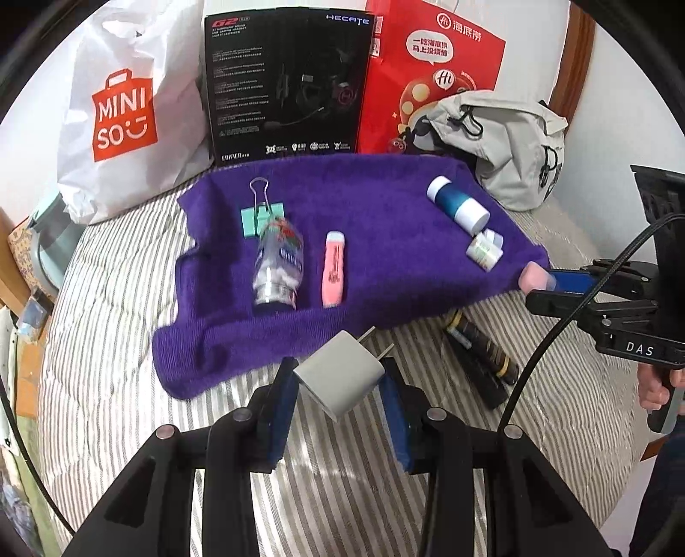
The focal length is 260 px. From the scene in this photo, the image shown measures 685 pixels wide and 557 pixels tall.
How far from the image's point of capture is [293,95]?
264 mm

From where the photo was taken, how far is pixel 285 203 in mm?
269

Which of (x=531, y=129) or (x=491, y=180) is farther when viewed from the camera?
(x=491, y=180)

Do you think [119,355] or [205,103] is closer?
[119,355]

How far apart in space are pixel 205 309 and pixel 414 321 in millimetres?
157

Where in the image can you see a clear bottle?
(278, 268)

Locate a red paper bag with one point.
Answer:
(433, 73)

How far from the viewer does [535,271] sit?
0.157 metres

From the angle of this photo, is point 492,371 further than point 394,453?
Yes

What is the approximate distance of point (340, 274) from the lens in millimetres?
205

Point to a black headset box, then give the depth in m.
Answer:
(287,82), 0.246 m

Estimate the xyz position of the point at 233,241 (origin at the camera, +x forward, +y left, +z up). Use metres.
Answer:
(0.228, 0.098, 0.052)

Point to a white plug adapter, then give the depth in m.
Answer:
(341, 379), 0.100 m

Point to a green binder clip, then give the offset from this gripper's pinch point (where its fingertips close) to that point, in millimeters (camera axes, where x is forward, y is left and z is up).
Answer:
(261, 212), offset (102, 72, 115)

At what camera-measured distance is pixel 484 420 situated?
0.159 m

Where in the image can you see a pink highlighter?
(334, 268)

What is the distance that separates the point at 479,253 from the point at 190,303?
25.2cm

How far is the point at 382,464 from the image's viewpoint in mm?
141

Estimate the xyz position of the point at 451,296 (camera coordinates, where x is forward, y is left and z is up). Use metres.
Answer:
(0.190, -0.087, 0.000)

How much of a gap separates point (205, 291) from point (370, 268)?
0.137 meters

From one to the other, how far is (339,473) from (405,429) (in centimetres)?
9.6

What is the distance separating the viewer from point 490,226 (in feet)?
0.904

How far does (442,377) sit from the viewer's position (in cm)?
17.9
